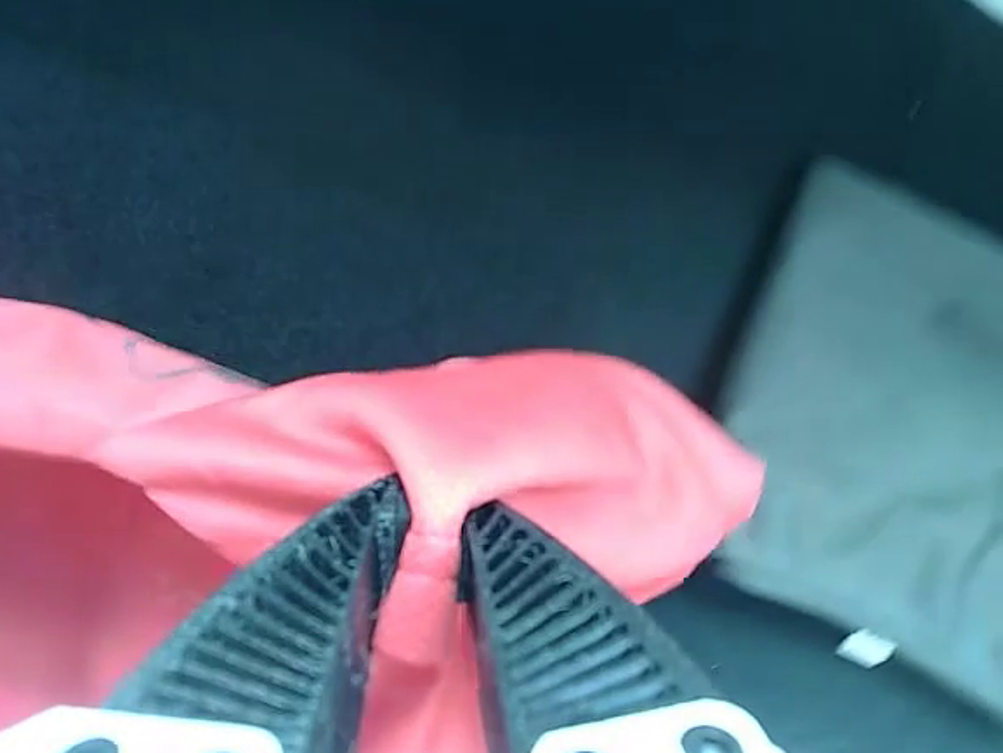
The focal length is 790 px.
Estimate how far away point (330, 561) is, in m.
0.11
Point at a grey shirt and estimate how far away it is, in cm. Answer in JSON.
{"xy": [896, 438], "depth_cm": 26.8}
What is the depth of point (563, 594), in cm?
10.1
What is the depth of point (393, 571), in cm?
12.5
